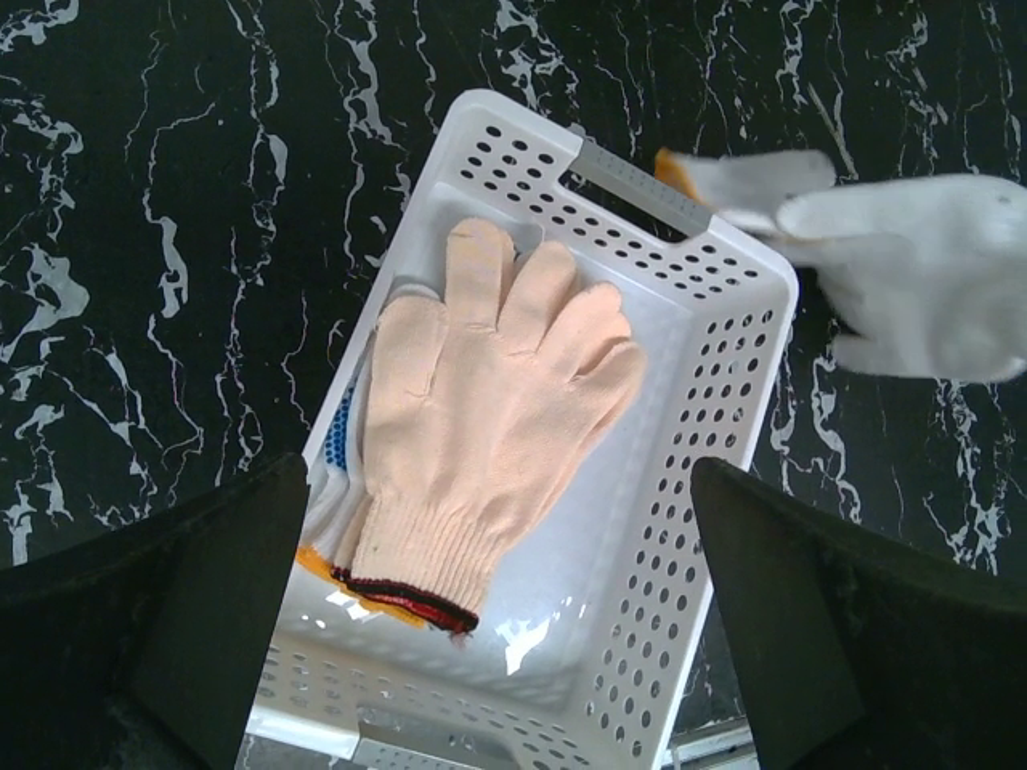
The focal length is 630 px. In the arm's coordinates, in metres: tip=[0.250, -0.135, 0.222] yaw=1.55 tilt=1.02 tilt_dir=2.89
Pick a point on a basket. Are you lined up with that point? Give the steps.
Basket: at (730, 435)
Where the gripper would land if it went straight down: (379, 463)
Gap right in the image ~ 0.184 m
Gap up in the image ~ 0.016 m
Image right, in the arm's axes = (cos(yaw), sin(yaw)) = (cos(1.55), sin(1.55)) = (0.021, 1.000)
Image up, in the arm's axes = (-sin(yaw), cos(yaw)) = (-1.000, 0.021)
Move = gap right * image right + gap up * image up = 0.184 * (0.021, 1.000) + 0.016 * (-1.000, 0.021) = (-0.012, 0.184) m
Target = tip + move = (0.250, -0.135) + (-0.012, 0.184) = (0.238, 0.049) m
Length of the move = sqrt((-0.012)**2 + 0.184**2) = 0.184 m
Lined up (within 0.02 m)? 0.184 >= 0.02, so no
